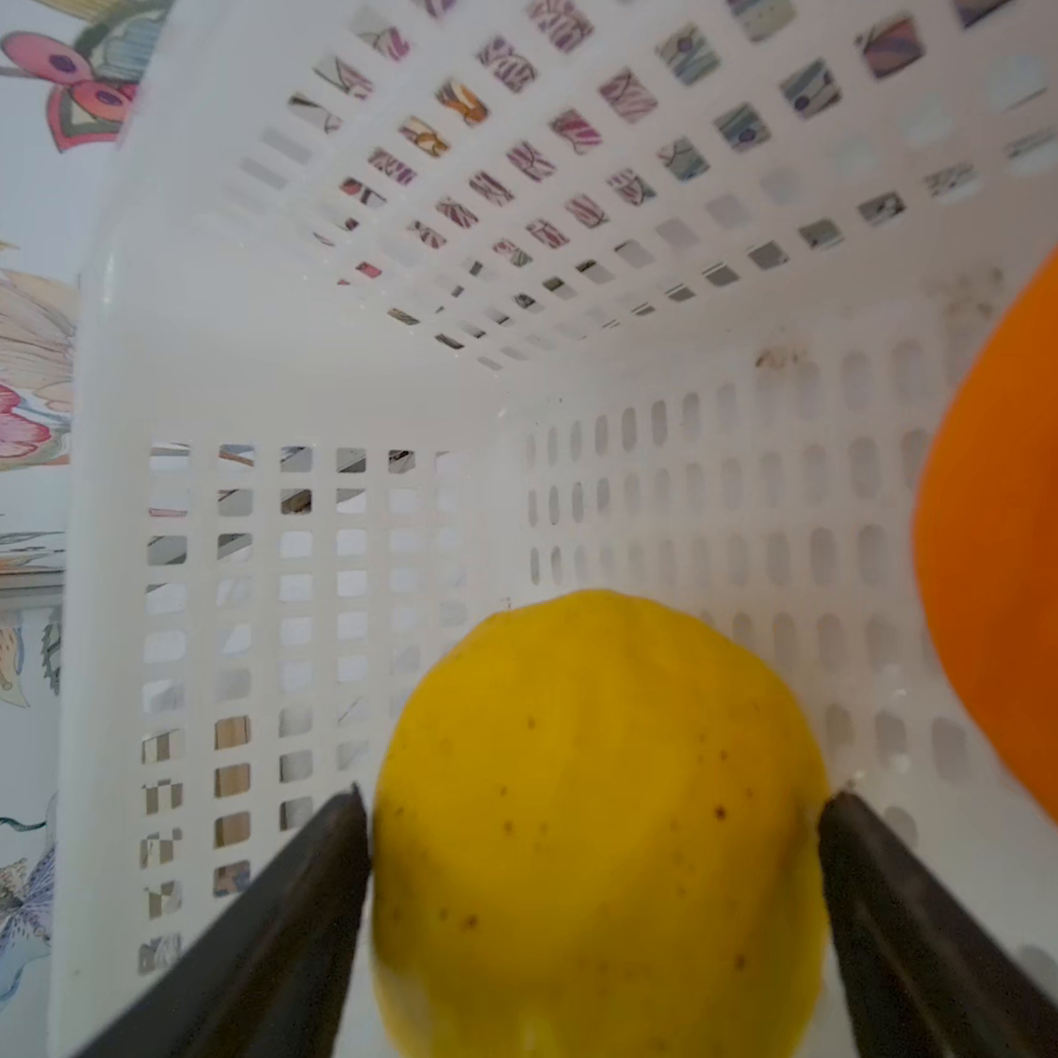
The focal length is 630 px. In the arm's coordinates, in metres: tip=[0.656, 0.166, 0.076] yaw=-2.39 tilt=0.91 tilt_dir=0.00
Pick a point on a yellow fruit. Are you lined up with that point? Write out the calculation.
Yellow fruit: at (596, 816)
Where the gripper would land, going straight down: (593, 838)
Gap right in the image ≈ 0.013 m
Gap up in the image ≈ 0.010 m
Image right, in the arm's axes = (cos(yaw), sin(yaw)) = (cos(-2.39), sin(-2.39)) = (-0.731, -0.683)
Image up, in the arm's axes = (-sin(yaw), cos(yaw)) = (0.683, -0.731)
Move = gap right · image right + gap up · image up = 0.013 · (-0.731, -0.683) + 0.010 · (0.683, -0.731) = (-0.003, -0.016) m
Goal = tip + move = (0.656, 0.166) + (-0.003, -0.016) = (0.653, 0.150) m
Distance to move = √((-0.003)² + (-0.016)²) = 0.016 m
Lined up (within 0.02 m)? 0.016 < 0.02, so yes
